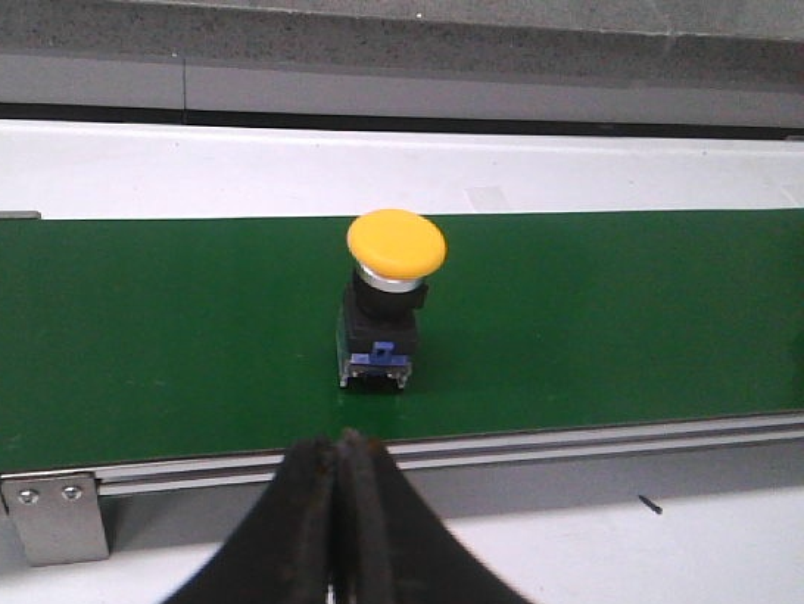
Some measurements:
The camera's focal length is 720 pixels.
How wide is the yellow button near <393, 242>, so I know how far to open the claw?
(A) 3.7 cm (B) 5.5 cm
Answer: (A) 3.7 cm
